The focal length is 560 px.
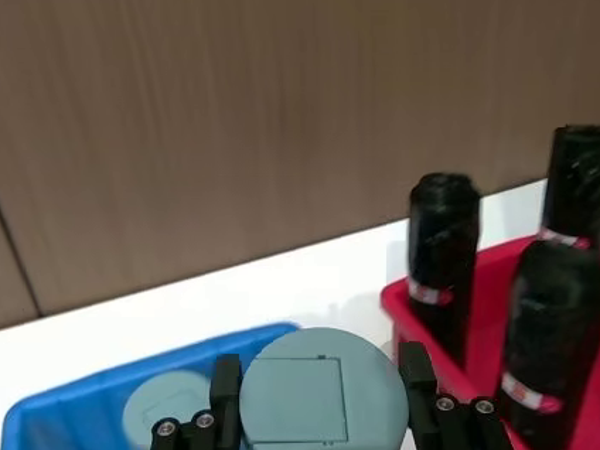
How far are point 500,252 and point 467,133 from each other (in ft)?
0.63

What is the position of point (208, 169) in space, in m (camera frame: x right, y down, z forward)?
(-0.078, -0.049, 0.477)

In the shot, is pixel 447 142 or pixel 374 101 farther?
pixel 447 142

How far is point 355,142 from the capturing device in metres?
0.52

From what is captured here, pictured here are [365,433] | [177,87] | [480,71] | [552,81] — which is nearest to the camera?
[365,433]

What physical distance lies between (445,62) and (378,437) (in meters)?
0.42

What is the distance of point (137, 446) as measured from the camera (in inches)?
11.03

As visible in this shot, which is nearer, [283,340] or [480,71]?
[283,340]

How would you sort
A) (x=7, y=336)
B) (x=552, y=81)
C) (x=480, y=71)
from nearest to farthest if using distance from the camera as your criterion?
(x=7, y=336) < (x=480, y=71) < (x=552, y=81)

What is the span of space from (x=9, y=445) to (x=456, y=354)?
0.880 ft

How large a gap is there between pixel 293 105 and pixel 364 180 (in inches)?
4.50

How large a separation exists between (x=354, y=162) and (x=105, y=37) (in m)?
0.25

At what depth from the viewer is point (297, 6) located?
0.43 m

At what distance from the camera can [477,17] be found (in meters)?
0.50

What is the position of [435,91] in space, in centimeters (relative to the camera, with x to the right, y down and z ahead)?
(12.9, -12.8, 52.3)

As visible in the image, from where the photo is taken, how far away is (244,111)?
0.46 metres

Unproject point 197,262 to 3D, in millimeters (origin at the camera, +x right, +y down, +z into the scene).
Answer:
(-95, 34, 521)

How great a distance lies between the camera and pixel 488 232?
22.13 inches

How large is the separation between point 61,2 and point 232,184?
199 mm

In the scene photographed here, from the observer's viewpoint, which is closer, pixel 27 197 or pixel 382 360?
pixel 382 360

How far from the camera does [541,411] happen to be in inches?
11.04

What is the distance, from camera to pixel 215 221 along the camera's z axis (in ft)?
1.66

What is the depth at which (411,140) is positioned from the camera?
0.54 metres
